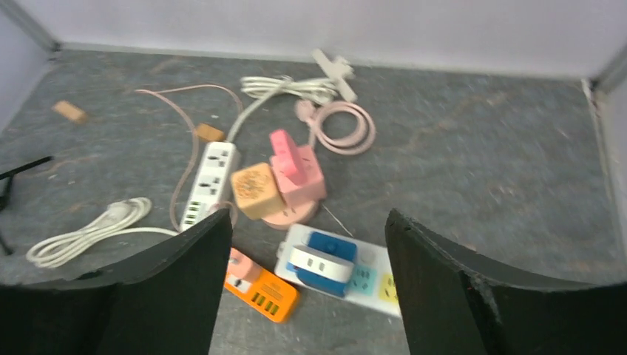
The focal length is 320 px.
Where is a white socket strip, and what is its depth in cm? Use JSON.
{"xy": [218, 164], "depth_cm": 52.1}
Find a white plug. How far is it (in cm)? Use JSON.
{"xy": [338, 69], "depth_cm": 59.1}
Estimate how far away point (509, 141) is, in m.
0.502
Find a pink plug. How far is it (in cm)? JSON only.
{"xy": [288, 162], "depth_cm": 37.2}
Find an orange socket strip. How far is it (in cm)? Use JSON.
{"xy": [268, 293], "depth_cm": 42.0}
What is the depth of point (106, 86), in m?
0.681
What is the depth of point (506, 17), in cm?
48.9
